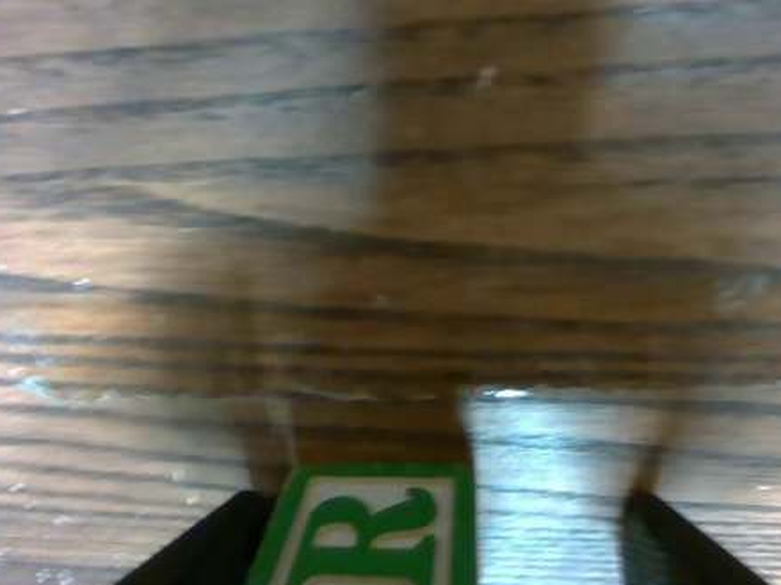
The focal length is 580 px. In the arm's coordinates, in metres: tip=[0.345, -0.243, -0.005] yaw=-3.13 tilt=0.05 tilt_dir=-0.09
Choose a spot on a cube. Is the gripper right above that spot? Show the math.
Cube: pixel (365, 569)
Going straight down, the gripper lands at: (431, 512)
Gap right in the image: about -0.007 m
Gap up in the image: about 0.010 m, ignoring height (the point only appears below the landing spot because of the viewpoint)
Image right, in the arm's axes = (cos(yaw), sin(yaw)) = (cos(-3.13), sin(-3.13)) = (-1.000, -0.012)
Image up, in the arm's axes = (-sin(yaw), cos(yaw)) = (0.012, -1.000)
Move = gap right * image right + gap up * image up = -0.007 * (-1.000, -0.012) + 0.010 * (0.012, -1.000) = (0.007, -0.010) m
New position = tip + move = (0.345, -0.243) + (0.007, -0.010) = (0.352, -0.253) m
Distance to move = sqrt(0.007^2 + (-0.010)^2) = 0.012 m
Lined up (within 0.02 m)? 0.012 < 0.02, so yes
